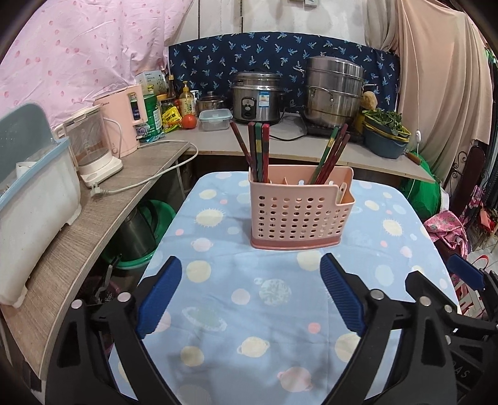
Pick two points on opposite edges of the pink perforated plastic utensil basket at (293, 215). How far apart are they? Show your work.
True size ≈ 15.7 cm
Edge pixels: (301, 165), (301, 249)
Size in pixels = 249 − 165 = 84 px
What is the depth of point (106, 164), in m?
0.469
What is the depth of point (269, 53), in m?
0.838
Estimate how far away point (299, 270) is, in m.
0.316
